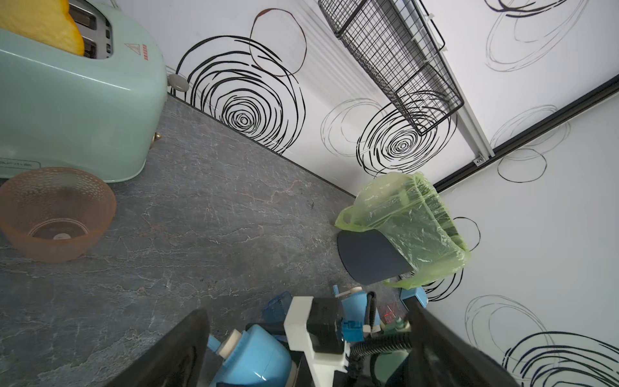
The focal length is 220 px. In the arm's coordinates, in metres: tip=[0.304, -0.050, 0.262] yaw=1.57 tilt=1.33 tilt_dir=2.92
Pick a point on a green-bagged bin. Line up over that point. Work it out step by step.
Green-bagged bin: at (398, 206)
Going straight down, the gripper lands at: (150, 379)
Gap right in the picture ~ 0.301 m
Gap up in the picture ~ 0.275 m
Picture right, in the arm's axes = (cos(yaw), sin(yaw)) = (cos(1.57), sin(1.57)) = (0.001, 1.000)
Picture up, in the arm's axes = (-sin(yaw), cos(yaw)) = (-1.000, 0.001)
Move = gap right * picture right + gap up * picture up = 0.301 * (0.001, 1.000) + 0.275 * (-1.000, 0.001) = (-0.275, 0.301) m
New position = tip + move = (0.304, -0.050) + (-0.275, 0.301) = (0.029, 0.251) m
Length of the move = sqrt((-0.275)**2 + 0.301**2) = 0.408 m
Lined up before moving (within 0.02 m)? 0.408 >= 0.02, so no
